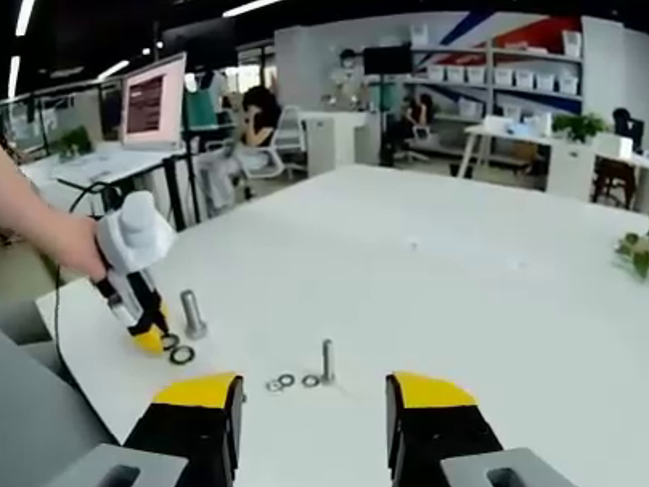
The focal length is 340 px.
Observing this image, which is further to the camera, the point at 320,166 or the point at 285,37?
the point at 285,37

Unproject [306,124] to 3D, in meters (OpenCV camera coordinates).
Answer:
(-0.203, -1.387, 3.800)

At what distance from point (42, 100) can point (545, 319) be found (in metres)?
6.248

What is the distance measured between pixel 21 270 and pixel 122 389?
9.461ft

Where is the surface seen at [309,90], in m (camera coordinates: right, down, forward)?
(-0.256, -2.878, 5.963)

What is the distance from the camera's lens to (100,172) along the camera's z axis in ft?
2.202

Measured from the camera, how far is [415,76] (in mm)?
5107

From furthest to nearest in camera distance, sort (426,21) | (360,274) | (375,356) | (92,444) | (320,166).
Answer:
(426,21)
(320,166)
(360,274)
(375,356)
(92,444)

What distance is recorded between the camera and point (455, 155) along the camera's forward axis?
192.11 inches

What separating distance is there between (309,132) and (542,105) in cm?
361.1

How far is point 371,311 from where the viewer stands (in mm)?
468

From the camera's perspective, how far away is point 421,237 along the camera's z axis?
0.686 m

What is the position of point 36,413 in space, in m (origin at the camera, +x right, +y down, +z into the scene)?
(-0.274, 0.173, 0.207)

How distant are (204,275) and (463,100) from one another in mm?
5423

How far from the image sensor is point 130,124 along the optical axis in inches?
33.72

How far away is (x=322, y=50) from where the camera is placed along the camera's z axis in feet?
18.817

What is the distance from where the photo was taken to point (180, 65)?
688 mm

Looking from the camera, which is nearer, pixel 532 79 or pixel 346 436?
pixel 346 436

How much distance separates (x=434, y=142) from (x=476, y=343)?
5.222 m

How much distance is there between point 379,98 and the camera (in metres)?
4.003

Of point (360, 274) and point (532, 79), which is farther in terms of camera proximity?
point (532, 79)

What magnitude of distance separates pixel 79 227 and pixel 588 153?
10.387 feet

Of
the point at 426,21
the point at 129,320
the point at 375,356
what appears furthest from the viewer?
the point at 426,21
